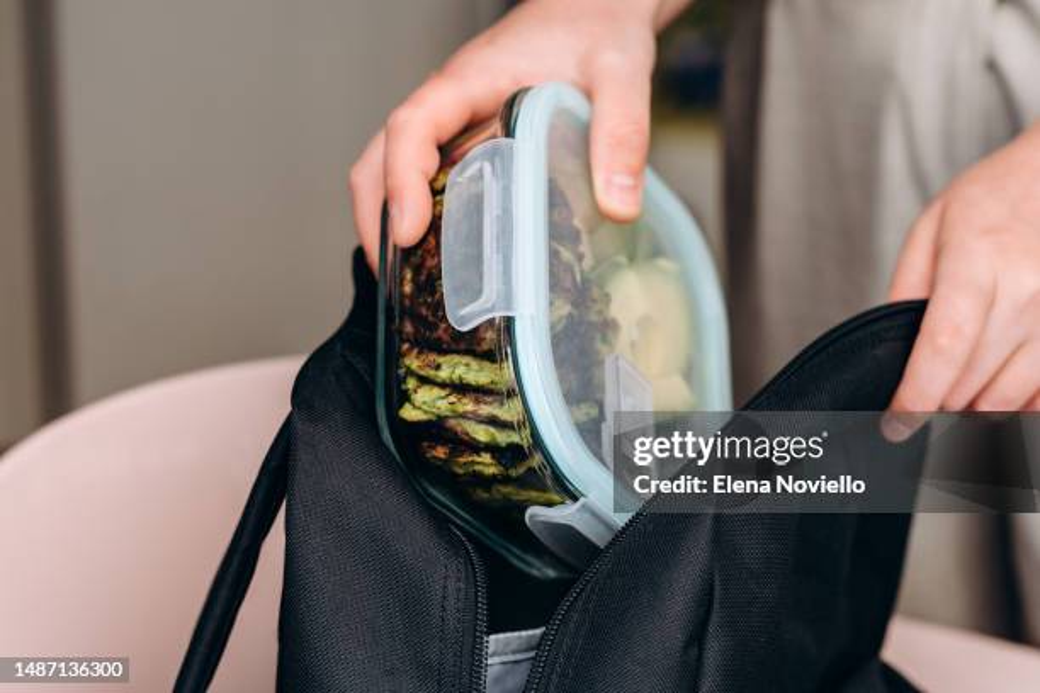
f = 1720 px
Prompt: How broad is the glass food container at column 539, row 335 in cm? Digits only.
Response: 16.7

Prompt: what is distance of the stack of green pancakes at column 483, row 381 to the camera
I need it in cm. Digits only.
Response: 57.5

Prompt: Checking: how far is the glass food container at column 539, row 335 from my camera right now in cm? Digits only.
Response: 56.6

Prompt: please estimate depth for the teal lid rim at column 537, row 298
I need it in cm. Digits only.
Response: 56.6

